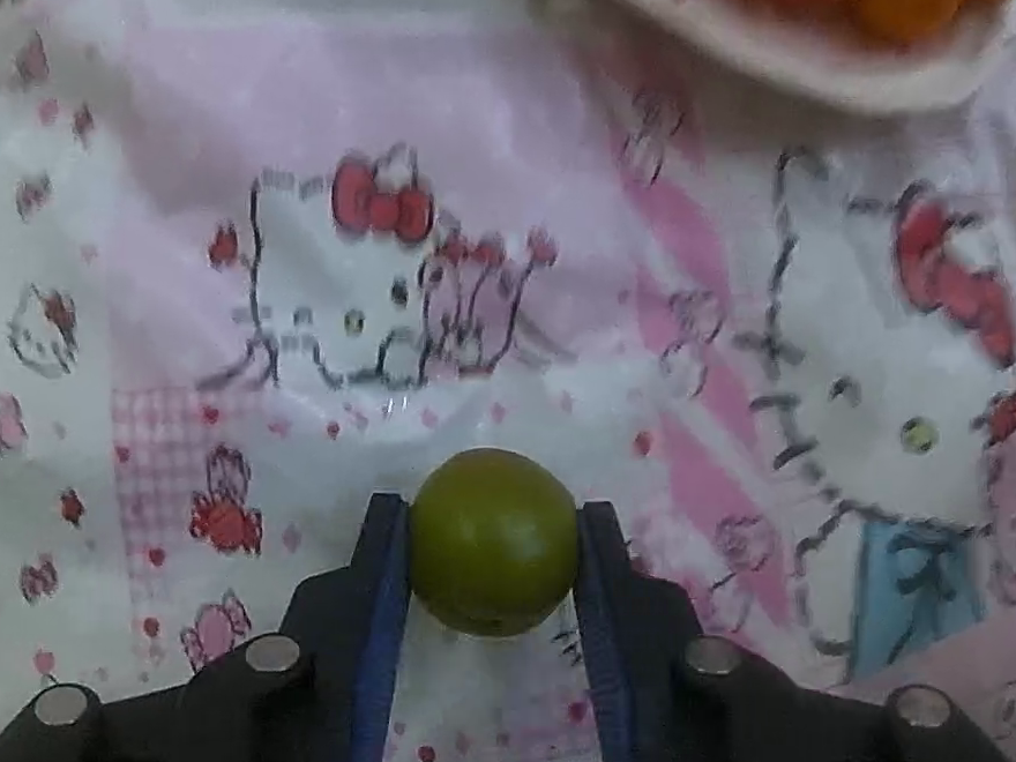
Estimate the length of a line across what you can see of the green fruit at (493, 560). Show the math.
True size: about 3.4 cm
Edge pixels: (492, 448), (495, 638)
Apparent size = sqrt((495 - 492)^2 + (638 - 448)^2) = 190 px
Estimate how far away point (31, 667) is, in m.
0.115
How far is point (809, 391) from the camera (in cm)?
16.6
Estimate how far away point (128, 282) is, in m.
0.134
